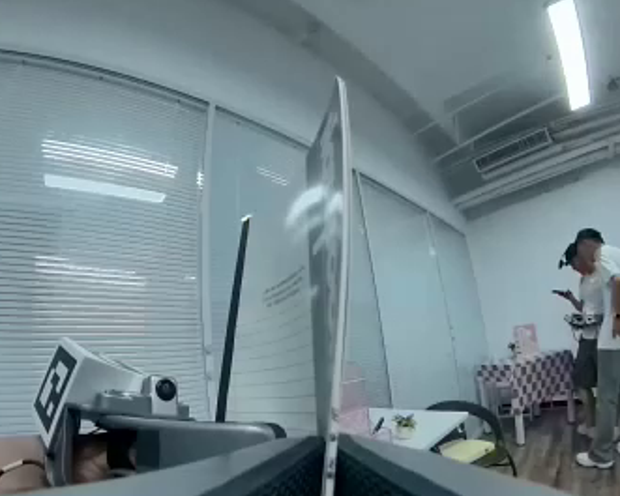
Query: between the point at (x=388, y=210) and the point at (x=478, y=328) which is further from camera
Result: point at (x=478, y=328)
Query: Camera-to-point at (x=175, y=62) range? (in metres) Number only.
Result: 1.37
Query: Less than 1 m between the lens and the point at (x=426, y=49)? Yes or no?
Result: no
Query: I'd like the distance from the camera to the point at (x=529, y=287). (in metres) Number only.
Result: 2.70
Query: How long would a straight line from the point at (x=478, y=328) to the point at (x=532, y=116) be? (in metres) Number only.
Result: 2.55
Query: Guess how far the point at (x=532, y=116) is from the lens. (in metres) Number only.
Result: 2.64
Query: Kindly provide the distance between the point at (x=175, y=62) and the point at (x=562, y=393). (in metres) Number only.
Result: 3.86
